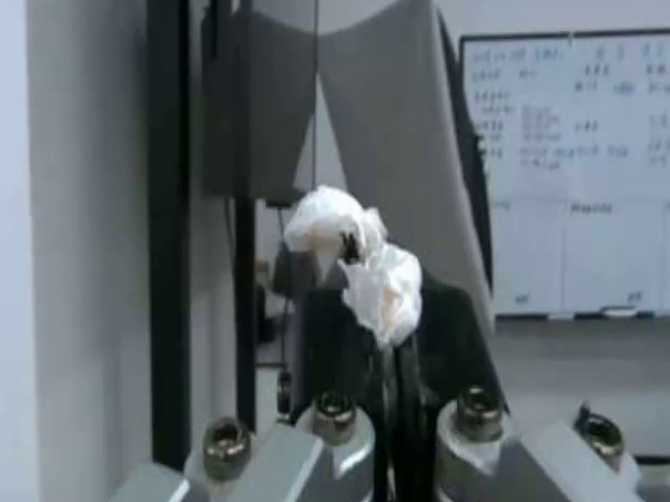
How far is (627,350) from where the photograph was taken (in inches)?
102.52

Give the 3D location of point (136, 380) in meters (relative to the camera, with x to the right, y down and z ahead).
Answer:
(-0.280, 0.138, 0.747)

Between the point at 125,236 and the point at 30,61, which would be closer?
the point at 30,61

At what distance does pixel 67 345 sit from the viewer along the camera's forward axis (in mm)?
576

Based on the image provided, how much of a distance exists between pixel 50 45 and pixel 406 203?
3.573ft

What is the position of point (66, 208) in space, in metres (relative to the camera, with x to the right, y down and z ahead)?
(-0.290, -0.034, 0.572)

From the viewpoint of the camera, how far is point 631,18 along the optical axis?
7.966ft

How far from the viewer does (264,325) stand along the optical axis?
5.844 ft

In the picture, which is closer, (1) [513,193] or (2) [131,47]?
(2) [131,47]

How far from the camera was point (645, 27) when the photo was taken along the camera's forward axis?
242.8 cm

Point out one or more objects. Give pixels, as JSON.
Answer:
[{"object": "white scrap", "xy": [363, 267]}]

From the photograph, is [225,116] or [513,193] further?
[513,193]

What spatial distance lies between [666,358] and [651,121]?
0.868m

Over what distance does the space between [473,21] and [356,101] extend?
1176 mm

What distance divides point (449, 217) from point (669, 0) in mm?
1726

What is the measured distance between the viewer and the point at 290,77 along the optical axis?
29.50 inches

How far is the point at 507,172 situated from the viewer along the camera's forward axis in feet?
7.928

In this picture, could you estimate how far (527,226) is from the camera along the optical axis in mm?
2438
